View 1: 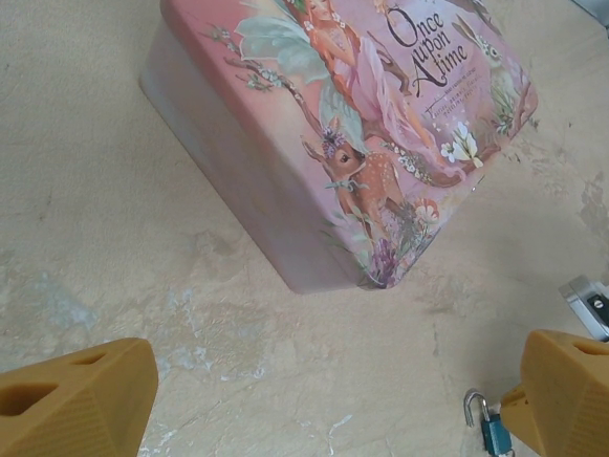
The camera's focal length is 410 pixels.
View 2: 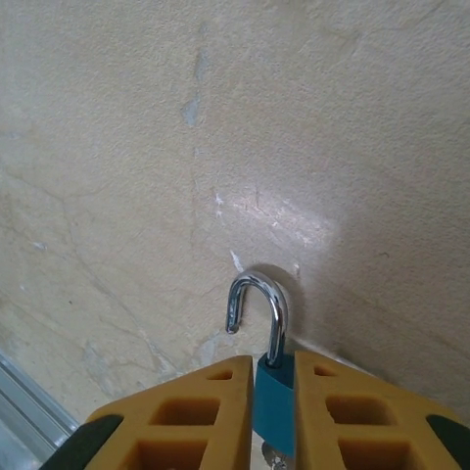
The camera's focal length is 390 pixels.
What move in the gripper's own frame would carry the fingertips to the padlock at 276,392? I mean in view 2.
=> Right 0.1cm, down 1.1cm, forward 0.3cm
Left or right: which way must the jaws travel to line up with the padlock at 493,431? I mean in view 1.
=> Right
